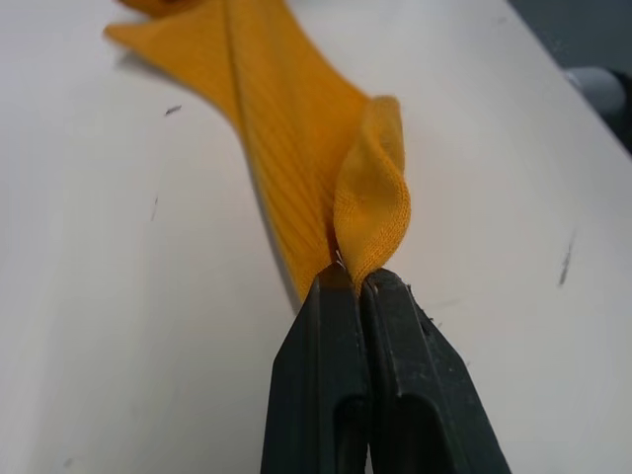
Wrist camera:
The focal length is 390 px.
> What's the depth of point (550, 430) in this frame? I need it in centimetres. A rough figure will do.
It's about 9 cm away.
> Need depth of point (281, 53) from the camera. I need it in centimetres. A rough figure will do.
16 cm.
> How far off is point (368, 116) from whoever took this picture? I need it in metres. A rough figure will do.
The camera is 0.13 m from point (368, 116).
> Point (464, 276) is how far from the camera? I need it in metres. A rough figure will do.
Close to 0.11 m.
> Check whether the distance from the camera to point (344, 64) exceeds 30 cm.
no
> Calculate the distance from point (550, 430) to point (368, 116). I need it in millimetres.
Looks like 102 mm.
